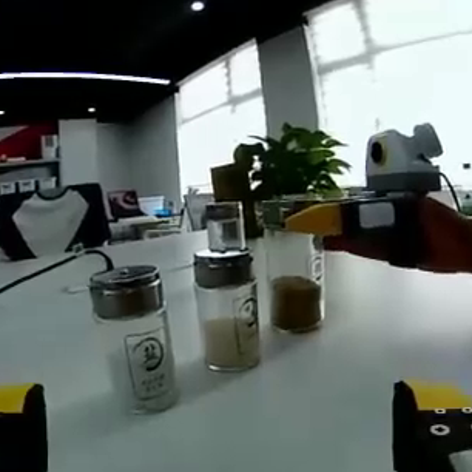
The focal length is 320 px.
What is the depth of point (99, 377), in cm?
22.6
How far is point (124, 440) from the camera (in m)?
0.152
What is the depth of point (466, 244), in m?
0.242
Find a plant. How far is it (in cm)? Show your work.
Pixel: (295, 162)
Endpoints: (238, 165), (335, 156)
Apparent span = sqrt((335 - 238)**2 + (165 - 156)**2) = 97 px
Actual span ~ 32.1 cm
Depth = focal length * actual span / apparent span = 320 * 32.1 / 97 = 105.9 cm
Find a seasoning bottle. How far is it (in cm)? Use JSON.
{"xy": [127, 293], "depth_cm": 17.0}
